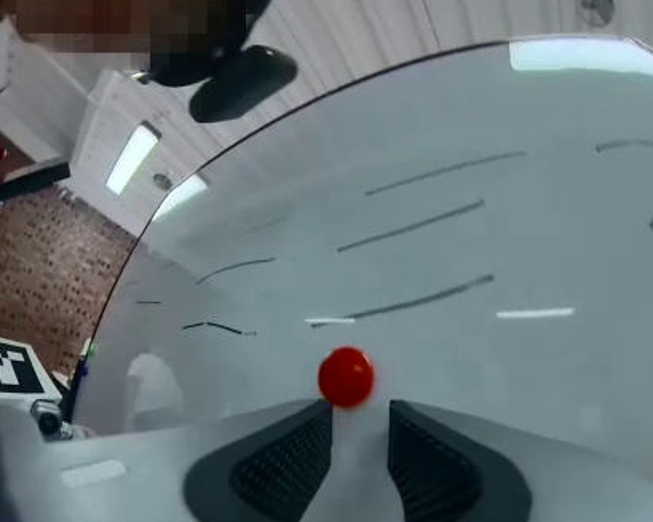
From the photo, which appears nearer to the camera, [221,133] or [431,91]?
[431,91]

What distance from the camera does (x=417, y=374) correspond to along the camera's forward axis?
100 millimetres

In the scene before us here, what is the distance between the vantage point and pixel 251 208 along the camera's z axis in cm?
28.6

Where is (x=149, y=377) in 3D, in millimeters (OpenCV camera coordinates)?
(-199, 122, 223)

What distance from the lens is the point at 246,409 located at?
0.139 meters

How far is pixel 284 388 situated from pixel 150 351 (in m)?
0.220

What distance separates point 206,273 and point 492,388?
27.5cm

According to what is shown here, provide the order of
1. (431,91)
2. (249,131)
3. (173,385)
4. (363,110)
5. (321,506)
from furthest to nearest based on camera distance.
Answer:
(249,131) > (363,110) > (431,91) > (173,385) > (321,506)

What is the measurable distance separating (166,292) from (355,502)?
325 millimetres

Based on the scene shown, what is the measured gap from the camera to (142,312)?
32.5cm

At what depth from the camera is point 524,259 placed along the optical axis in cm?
9.9

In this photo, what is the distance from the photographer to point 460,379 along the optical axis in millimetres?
88

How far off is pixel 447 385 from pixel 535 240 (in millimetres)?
89

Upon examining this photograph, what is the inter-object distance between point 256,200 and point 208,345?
17.6cm

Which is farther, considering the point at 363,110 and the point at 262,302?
the point at 363,110

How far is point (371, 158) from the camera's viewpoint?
0.706 ft

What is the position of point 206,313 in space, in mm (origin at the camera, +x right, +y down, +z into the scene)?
(-115, 48, 218)

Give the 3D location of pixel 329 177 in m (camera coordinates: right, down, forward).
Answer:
(0.002, -0.081, 0.232)

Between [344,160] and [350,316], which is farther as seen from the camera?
[344,160]

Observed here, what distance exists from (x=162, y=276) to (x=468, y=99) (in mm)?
460

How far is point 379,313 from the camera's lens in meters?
0.128

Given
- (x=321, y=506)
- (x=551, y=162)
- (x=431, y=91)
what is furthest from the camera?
(x=431, y=91)

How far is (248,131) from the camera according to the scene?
1900 mm
